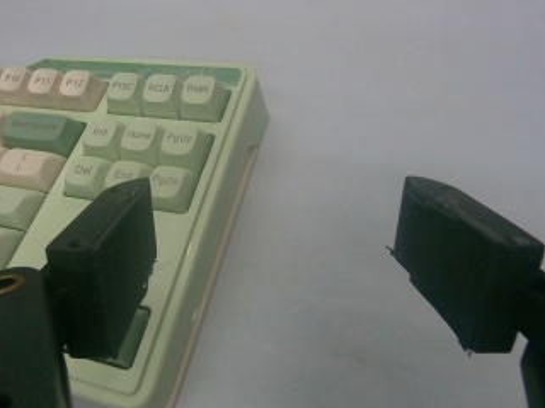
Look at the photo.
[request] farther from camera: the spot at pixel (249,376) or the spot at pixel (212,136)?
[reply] the spot at pixel (212,136)
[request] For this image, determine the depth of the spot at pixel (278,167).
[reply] 0.185 meters
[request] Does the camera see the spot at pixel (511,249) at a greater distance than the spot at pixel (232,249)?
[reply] no
